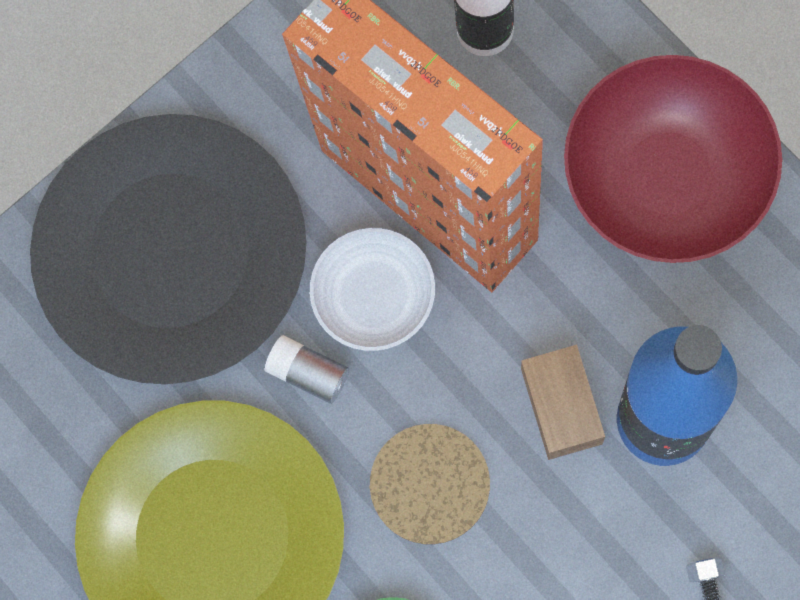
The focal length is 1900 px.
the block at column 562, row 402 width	0.05 meters
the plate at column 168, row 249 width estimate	0.23 meters
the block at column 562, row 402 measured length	0.08 meters
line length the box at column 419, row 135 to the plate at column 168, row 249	0.36 meters
